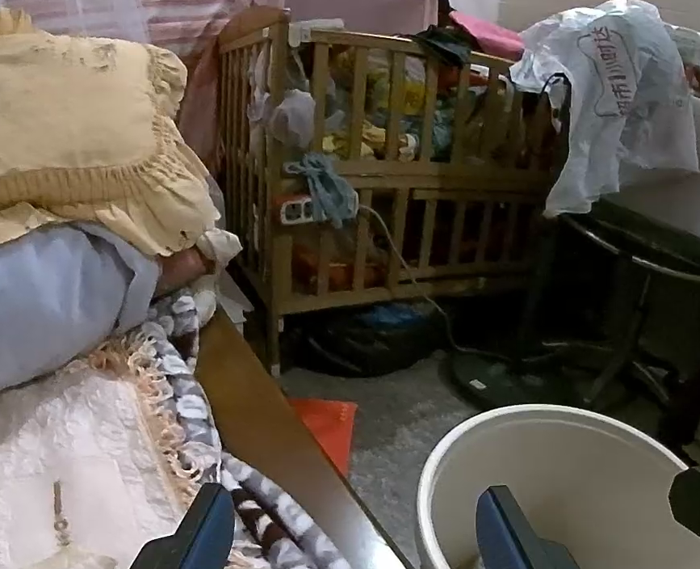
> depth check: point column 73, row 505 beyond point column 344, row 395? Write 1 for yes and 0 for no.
0
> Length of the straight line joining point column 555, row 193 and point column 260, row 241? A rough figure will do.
657 mm
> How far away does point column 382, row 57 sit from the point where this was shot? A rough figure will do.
994 mm
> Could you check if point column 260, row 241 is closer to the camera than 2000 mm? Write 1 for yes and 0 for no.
1
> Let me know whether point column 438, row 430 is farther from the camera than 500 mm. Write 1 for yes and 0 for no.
1
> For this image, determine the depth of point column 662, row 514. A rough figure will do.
357 mm
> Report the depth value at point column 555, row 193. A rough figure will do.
972 mm
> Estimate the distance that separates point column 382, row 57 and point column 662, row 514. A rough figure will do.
965 mm
